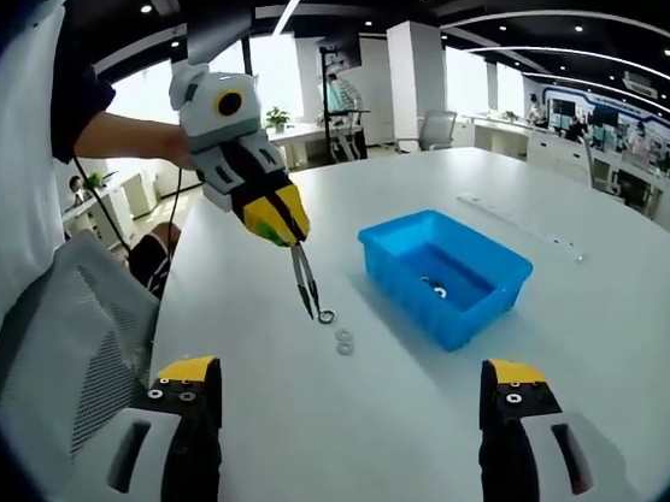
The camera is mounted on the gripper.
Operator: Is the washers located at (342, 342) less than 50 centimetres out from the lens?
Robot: yes
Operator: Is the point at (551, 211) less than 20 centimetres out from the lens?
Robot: no
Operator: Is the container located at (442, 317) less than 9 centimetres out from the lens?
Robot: no
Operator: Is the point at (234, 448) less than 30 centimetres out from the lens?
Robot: yes
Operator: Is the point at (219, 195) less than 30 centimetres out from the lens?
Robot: yes
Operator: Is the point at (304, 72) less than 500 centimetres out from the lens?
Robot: yes
